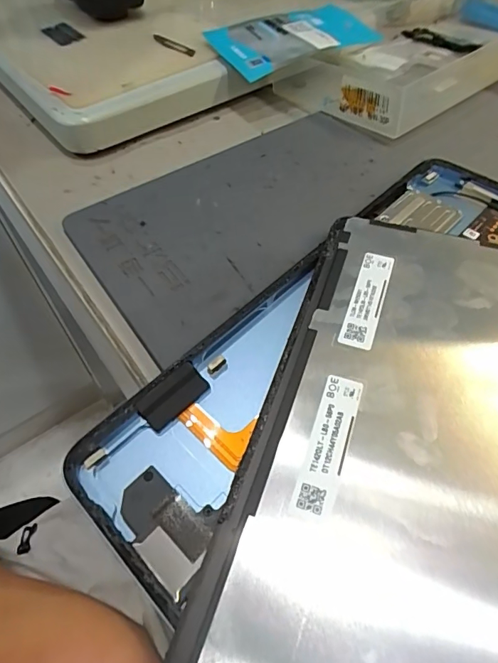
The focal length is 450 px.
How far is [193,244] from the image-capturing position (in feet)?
0.687

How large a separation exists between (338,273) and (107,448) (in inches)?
4.21

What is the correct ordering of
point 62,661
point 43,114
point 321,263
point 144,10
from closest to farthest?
point 62,661 → point 321,263 → point 43,114 → point 144,10

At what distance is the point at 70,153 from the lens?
0.883 feet

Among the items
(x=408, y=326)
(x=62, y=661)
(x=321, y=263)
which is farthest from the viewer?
(x=321, y=263)

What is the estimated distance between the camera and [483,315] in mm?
163

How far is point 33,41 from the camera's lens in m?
0.320

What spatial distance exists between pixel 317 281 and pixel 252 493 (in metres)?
0.087

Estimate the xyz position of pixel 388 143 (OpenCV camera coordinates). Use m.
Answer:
(0.079, -0.107, 0.250)

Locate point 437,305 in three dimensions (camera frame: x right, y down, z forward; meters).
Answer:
(0.070, -0.010, 0.166)

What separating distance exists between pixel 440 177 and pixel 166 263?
14.2 cm

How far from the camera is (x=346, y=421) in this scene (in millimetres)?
143

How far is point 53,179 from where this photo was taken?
0.843 ft

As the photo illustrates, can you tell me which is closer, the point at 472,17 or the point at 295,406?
the point at 295,406

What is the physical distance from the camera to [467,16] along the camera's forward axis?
370 millimetres

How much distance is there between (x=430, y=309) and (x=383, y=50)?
0.264 meters

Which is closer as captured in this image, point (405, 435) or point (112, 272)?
point (405, 435)

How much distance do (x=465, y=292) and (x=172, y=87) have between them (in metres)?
0.213

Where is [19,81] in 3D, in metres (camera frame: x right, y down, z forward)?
(-0.147, -0.161, 0.287)

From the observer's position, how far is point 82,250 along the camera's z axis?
21.3cm

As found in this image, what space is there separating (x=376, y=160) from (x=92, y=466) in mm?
208

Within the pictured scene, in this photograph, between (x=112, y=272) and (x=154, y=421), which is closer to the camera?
(x=154, y=421)

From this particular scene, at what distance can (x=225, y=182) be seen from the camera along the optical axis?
0.237 metres
